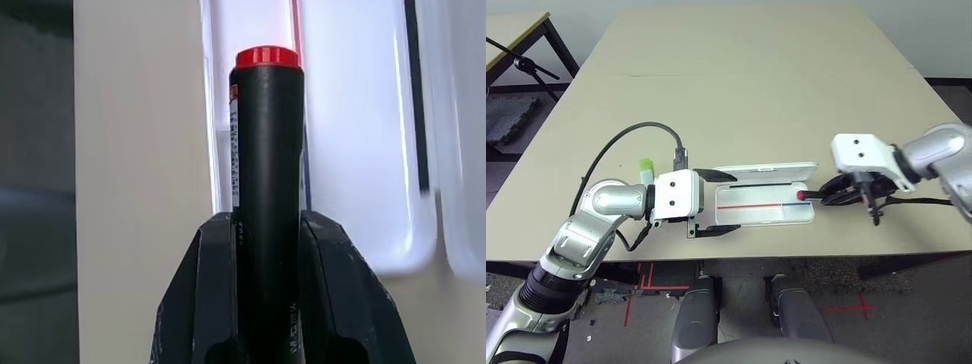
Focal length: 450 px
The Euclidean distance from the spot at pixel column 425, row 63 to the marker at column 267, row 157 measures 11 centimetres.
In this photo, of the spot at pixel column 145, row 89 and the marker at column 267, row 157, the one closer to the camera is the marker at column 267, row 157.
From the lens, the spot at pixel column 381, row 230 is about 18 centimetres away.
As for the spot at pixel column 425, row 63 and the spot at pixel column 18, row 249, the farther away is the spot at pixel column 18, row 249.
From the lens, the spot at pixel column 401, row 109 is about 19 centimetres away.
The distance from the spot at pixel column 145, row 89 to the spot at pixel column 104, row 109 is 2 centimetres.
